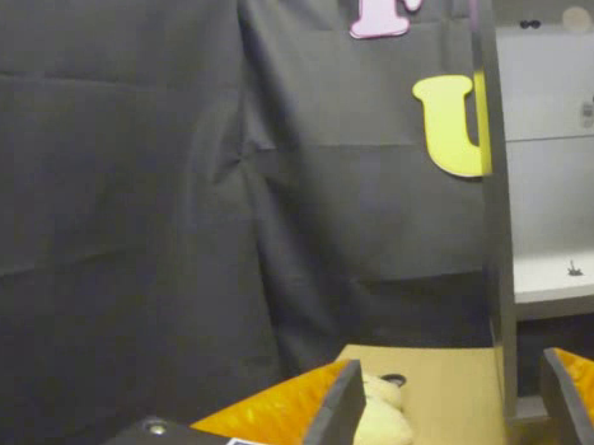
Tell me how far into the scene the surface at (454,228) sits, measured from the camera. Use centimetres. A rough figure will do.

95cm.

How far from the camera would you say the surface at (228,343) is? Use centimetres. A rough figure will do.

101cm.

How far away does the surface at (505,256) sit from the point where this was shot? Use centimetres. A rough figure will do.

36cm.

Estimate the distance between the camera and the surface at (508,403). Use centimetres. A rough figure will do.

42cm.

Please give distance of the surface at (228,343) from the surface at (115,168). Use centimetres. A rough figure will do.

54cm.

